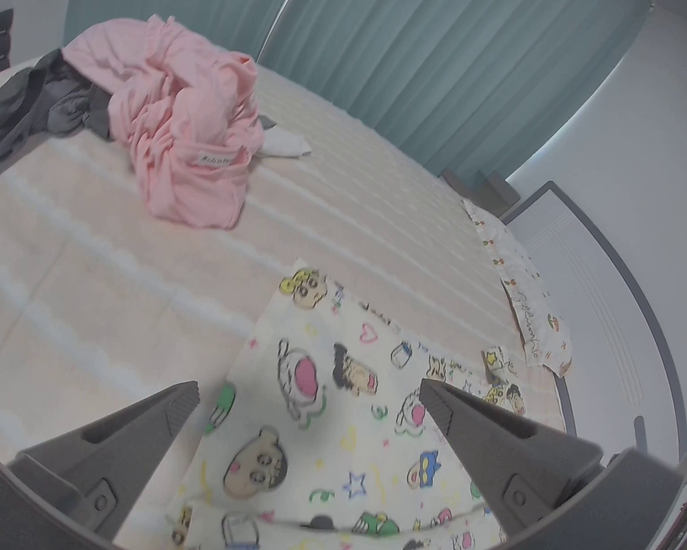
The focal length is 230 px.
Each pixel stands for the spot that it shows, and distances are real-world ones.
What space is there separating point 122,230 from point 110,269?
43 millimetres

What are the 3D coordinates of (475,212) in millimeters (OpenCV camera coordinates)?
(576, -265, 942)

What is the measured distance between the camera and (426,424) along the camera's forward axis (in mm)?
230

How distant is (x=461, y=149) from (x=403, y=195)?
3.518 feet

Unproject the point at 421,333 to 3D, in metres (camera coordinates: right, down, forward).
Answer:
(0.109, 0.080, 0.317)

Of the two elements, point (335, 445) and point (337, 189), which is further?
point (337, 189)

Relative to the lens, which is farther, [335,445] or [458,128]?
[458,128]

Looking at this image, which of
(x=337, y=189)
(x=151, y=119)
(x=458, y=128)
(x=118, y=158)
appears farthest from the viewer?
(x=458, y=128)

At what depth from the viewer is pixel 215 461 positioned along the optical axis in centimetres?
11.2

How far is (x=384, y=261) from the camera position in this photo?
14.21 inches

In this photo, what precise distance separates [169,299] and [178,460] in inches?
4.68

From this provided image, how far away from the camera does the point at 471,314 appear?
1.498ft

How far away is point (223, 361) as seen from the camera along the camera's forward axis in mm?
155

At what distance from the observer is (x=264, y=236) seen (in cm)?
24.7

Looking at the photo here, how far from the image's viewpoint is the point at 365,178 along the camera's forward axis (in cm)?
51.4

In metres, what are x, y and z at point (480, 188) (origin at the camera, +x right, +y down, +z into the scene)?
(0.959, -0.587, 1.465)

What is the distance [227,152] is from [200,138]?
0.03 metres

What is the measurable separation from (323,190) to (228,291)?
0.837ft

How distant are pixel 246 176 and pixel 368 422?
0.960 feet

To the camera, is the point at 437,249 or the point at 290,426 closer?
the point at 290,426

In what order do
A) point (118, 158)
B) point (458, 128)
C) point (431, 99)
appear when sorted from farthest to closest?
point (458, 128) > point (431, 99) > point (118, 158)

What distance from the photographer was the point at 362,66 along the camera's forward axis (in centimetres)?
95.1

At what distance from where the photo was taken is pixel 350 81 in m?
1.01
